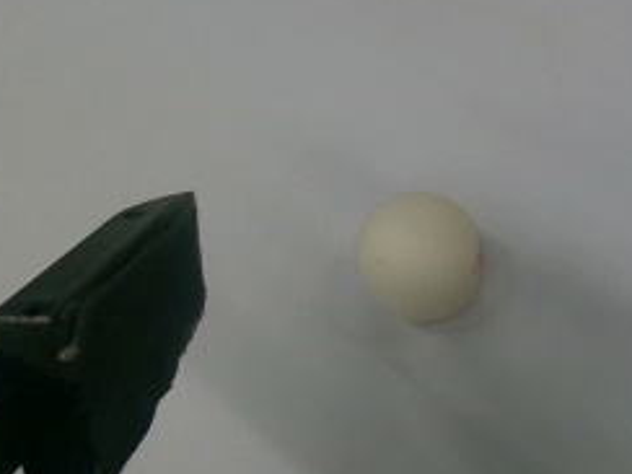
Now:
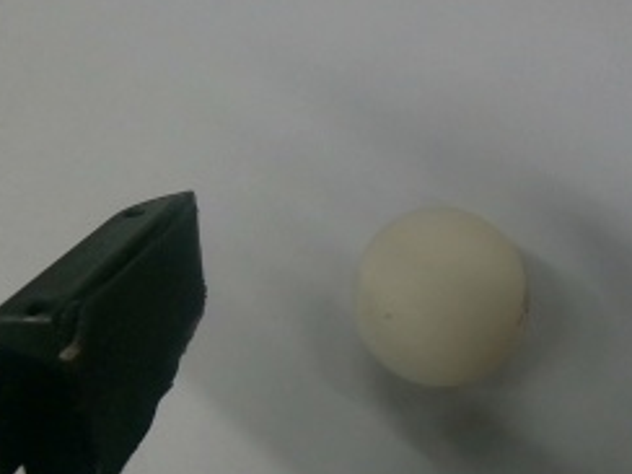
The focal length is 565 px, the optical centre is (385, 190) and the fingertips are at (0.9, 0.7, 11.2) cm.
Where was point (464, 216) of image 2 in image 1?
[441, 199]
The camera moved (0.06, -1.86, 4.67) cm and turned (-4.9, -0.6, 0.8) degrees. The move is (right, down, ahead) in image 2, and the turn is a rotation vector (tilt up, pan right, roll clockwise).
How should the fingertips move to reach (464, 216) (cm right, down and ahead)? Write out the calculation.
Match in image 1: (441, 199)
Lens distortion: small
With the camera's turn undone = (441, 199) rotated by (4.9, 0.6, -0.8) degrees = (447, 150)
Disparity in y = 150 - 216 = -66 px
Pixels from centre = 150 - 190 = -40 px
Depth = (focal length * move down - pixels from centre * move ahead) / disparity = (565 * (-1.86) - (-40) * 4.67) / (-66) = (-1050.9 - (-186.8)) / (-66) = -864.1 / (-66) = 13.1 cm
Right of the camera = (x - centre x) * depth / focal length = (464 - 385) * 13.1 / 565 = 1.8 cm
Down from the camera = (y - centre y) * depth / focal length = (216 - 190) * 13.1 / 565 = 0.6 cm
From the fingertips = (right, down, depth) - fingertips = (1.8, 0.6, 13.1) - (0.9, 0.7, 11.2) = (0.9, -0.1, 1.9) cm
If I closed now, would that point be between the fingertips? no
